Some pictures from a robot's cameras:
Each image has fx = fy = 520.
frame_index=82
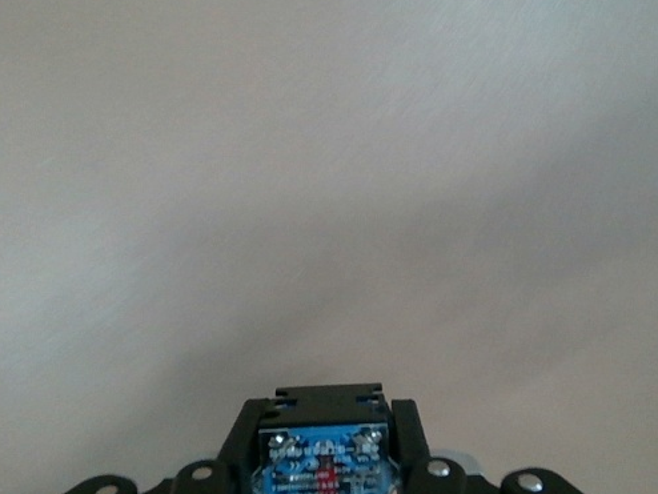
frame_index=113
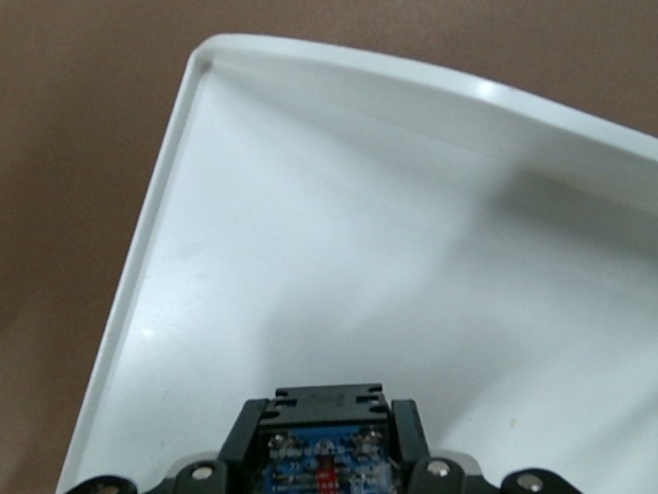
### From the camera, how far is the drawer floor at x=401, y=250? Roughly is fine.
170mm

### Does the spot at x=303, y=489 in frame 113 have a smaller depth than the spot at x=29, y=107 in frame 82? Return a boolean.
true

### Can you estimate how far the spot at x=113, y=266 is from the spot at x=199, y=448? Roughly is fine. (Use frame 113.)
115mm

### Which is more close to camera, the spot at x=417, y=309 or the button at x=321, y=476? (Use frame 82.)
the button at x=321, y=476

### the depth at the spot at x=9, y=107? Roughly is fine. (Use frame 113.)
252mm

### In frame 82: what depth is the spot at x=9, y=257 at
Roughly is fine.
251mm

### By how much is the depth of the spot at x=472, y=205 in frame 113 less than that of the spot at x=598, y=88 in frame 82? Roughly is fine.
51mm

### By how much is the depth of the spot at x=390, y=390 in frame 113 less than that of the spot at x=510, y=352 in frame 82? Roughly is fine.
72mm

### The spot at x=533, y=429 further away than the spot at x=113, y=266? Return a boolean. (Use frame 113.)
false

